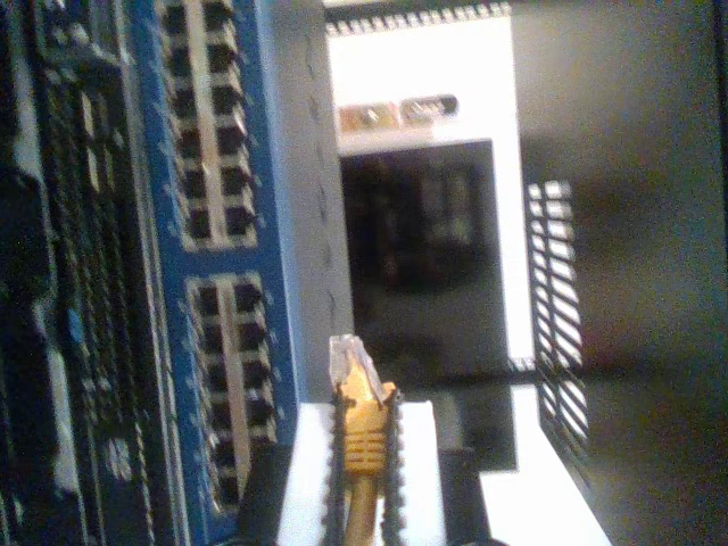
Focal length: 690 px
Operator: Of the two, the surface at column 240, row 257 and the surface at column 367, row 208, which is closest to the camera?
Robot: the surface at column 240, row 257
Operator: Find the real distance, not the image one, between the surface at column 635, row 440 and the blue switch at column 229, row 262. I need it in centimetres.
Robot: 25.4 centimeters
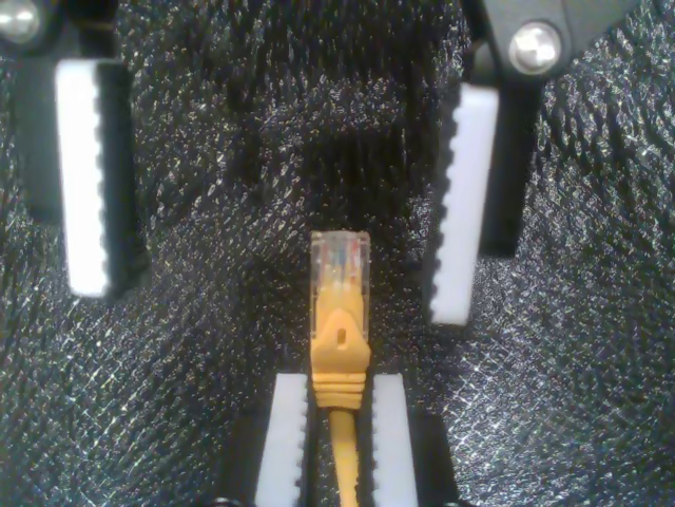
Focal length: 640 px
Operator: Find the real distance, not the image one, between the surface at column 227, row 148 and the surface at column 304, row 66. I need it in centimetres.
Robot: 6.6 centimeters
